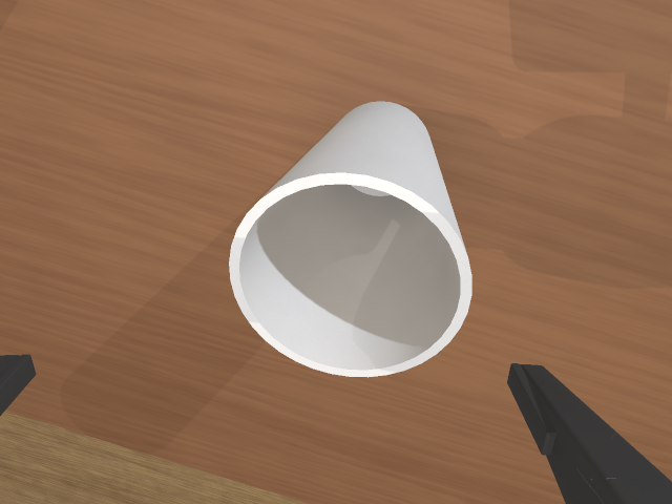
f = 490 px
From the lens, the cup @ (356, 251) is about 202 mm away.
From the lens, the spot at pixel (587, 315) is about 259 mm away.
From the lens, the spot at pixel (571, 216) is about 233 mm away.
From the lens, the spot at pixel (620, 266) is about 242 mm away.
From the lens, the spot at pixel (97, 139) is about 253 mm away.
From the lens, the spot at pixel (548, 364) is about 279 mm away.
